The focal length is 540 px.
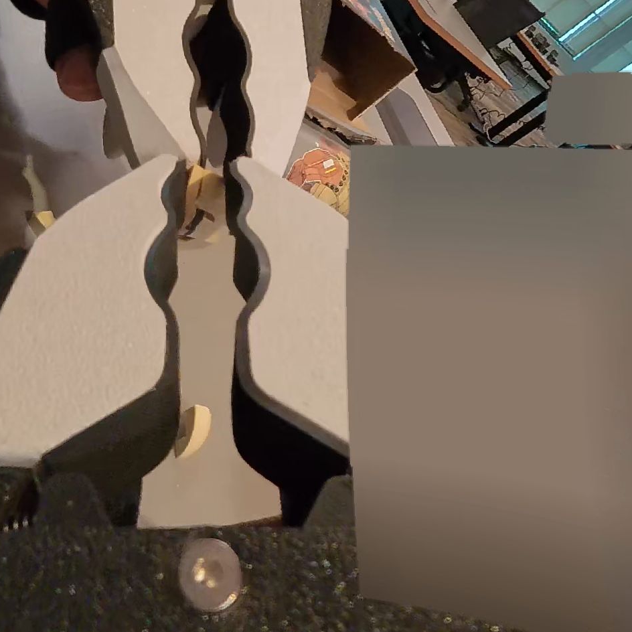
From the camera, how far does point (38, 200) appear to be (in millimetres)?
219

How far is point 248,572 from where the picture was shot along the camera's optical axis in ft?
0.183

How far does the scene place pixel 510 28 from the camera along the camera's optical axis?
118.81 inches

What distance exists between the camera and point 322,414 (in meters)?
0.074

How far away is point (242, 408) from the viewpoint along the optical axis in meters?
0.077

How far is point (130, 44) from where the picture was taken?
5.23 inches

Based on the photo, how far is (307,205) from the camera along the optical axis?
0.107 metres

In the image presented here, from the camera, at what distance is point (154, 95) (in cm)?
13.5

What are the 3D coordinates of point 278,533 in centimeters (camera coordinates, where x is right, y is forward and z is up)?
(-0.5, 5.9, -2.0)

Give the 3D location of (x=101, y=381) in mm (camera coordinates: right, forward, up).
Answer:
(-29, 71, -8)

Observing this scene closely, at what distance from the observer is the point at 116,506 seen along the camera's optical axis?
7.48 inches
